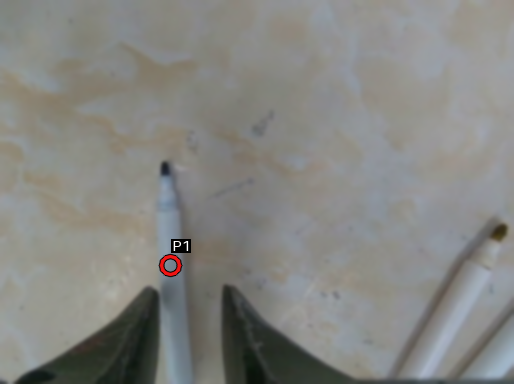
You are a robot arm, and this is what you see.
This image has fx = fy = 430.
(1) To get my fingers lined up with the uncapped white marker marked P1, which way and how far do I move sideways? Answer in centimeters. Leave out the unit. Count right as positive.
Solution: -0.7
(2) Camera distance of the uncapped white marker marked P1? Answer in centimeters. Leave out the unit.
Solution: 15.6
